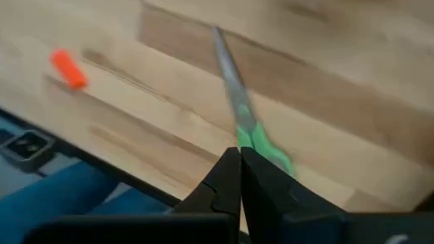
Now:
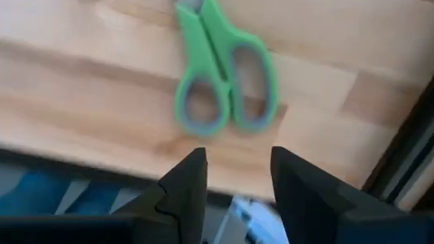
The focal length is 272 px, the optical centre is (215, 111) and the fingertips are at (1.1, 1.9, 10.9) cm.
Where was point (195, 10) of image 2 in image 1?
[248, 131]
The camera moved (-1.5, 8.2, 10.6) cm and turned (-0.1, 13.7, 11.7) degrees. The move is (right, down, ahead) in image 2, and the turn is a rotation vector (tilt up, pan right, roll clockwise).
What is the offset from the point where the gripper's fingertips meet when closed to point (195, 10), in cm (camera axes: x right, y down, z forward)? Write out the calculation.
Match in image 1: (248, 131)
Lens distortion: small
Without the rotation = (248, 131) rotated by (0.1, -13.7, -11.7) degrees = (186, 130)
Parallax in y = 130 - 10 = 120 px
Pixels from centre = 130 - 111 = 19 px
Depth = (focal length · move down - pixels from centre · move ahead) / parallax = (272 · 8.2 - 19 · 10.6) / 120 = (2230.4 - 201.4) / 120 = 2029 / 120 = 16.9 cm
Right of the camera = (x - centre x) · depth / focal length = (195 - 215) · 16.9 / 272 = -1.2 cm
Down from the camera = (y - centre y) · depth / focal length = (10 - 111) · 16.9 / 272 = -6.3 cm
From the fingertips = (right, down, depth) - fingertips = (-1.2, -6.3, 16.9) - (1.1, 1.9, 10.9) = (-2.3, -8.2, 6.0) cm
Between the fingers? no
